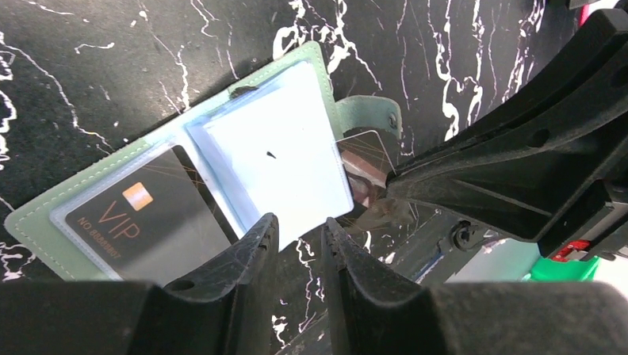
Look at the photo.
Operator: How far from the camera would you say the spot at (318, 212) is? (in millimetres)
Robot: about 208 mm
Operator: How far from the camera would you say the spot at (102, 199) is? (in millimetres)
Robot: about 135 mm
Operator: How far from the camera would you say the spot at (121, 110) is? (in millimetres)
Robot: about 136 mm
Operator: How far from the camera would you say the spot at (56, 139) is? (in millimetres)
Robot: about 125 mm
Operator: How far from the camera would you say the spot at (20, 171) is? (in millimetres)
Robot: about 121 mm
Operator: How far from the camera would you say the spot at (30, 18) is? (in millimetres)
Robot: about 110 mm
